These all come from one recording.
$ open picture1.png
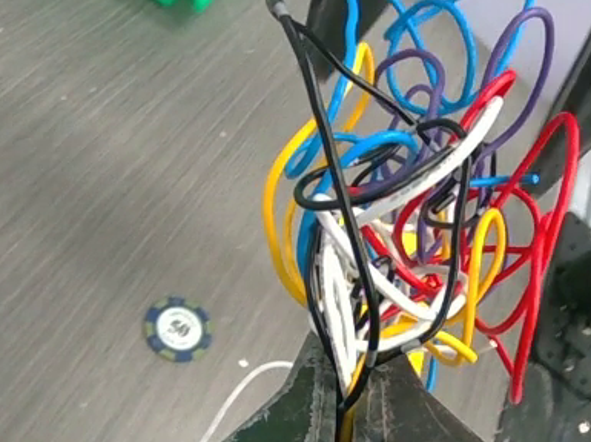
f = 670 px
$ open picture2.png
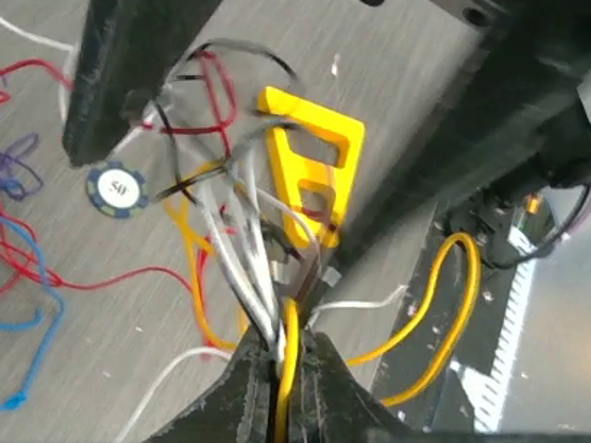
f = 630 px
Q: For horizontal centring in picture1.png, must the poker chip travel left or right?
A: right
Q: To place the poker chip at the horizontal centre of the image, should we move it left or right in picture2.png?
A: right
